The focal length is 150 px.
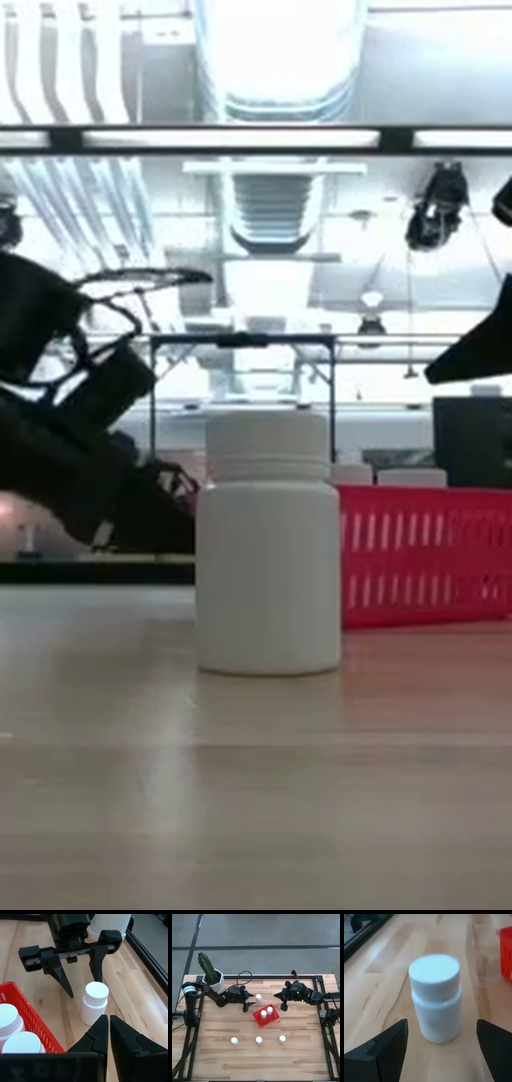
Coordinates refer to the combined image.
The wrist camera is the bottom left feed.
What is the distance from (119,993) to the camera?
0.329 meters

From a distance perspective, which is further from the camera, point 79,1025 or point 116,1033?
point 79,1025

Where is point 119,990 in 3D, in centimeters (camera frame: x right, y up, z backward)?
(8.0, 1.7, -33.5)

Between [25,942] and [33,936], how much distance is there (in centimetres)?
4.0

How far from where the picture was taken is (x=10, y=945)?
1.359 ft

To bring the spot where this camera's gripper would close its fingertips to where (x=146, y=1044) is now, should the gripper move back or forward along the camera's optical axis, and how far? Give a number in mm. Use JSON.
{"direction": "back", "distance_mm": 45}

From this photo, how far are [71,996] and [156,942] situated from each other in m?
2.777

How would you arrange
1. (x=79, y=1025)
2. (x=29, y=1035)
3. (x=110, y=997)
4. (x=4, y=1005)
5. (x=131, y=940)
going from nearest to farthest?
(x=29, y=1035) → (x=4, y=1005) → (x=79, y=1025) → (x=110, y=997) → (x=131, y=940)

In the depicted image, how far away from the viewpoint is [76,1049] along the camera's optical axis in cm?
6.2

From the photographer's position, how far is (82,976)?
14.05 inches

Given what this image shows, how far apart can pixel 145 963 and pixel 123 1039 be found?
395 millimetres

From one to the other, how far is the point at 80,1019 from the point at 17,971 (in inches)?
7.26

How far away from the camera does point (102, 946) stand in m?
0.272

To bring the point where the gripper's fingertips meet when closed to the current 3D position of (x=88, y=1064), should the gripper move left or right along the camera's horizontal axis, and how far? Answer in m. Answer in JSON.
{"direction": "left", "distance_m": 0.019}

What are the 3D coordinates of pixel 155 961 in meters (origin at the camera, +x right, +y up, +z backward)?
(0.197, 0.100, -0.403)

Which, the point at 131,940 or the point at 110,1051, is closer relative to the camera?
the point at 110,1051

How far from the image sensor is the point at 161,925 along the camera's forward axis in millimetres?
3142

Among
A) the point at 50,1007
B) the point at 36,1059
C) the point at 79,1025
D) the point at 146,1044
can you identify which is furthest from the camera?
the point at 50,1007

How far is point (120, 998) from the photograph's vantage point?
0.317 metres

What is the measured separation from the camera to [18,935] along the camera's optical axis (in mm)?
455

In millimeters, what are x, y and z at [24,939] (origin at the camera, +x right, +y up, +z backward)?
(-166, 165, -442)

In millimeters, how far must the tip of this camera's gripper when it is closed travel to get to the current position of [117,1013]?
188

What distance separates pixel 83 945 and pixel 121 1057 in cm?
24.0

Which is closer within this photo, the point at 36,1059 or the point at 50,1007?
the point at 36,1059

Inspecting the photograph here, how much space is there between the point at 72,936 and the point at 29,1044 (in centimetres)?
19.0

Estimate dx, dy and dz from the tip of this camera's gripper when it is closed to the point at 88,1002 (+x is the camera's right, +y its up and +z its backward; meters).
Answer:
(-0.013, 0.011, -0.122)

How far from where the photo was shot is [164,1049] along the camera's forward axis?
5.9cm
